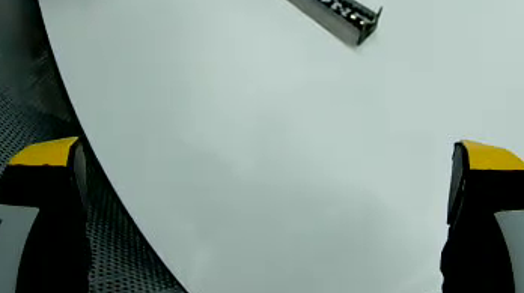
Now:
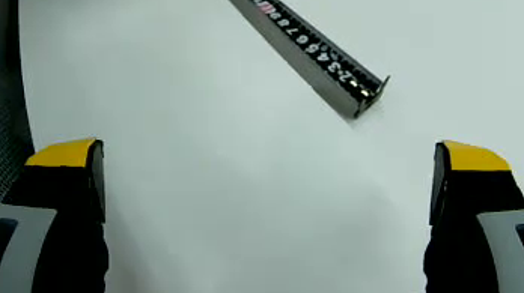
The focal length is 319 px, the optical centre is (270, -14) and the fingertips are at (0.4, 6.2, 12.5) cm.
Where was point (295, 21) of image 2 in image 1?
out of view
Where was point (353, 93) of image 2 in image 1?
[354, 24]
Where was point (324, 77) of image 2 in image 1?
[329, 14]
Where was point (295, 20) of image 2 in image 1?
out of view
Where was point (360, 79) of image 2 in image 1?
[358, 13]
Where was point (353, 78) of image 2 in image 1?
[352, 13]
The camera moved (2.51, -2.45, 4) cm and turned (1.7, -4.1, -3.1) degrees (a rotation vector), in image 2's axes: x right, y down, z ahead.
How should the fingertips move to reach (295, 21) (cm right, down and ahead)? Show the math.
Same point in image 1: out of view, so can't triangulate
Depth ≈ 21.7 cm
Right of the camera = (x - centre x) · depth / focal length = (295 - 270) · 21.7 / 319 = 1.7 cm
Down from the camera = (y - centre y) · depth / focal length = (21 - (-14)) · 21.7 / 319 = 2.4 cm
From the fingertips = (right, down, depth) - fingertips = (1.7, 2.4, 21.7) - (0.4, 6.2, 12.5) = (1.3, -3.8, 9.2) cm
Between the fingers? no
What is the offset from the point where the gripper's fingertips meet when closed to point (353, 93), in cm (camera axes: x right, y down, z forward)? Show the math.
Same point in image 1: (354, 24)
Lens distortion: too large to triangulate
Depth ≈ 17.1 cm
Right of the camera ≈ 4.7 cm
Down from the camera ≈ 6.1 cm
From the fingertips = (right, down, depth) - fingertips = (4.7, 6.1, 17.1) - (0.4, 6.2, 12.5) = (4.3, -0.1, 4.6) cm
Between the fingers? no
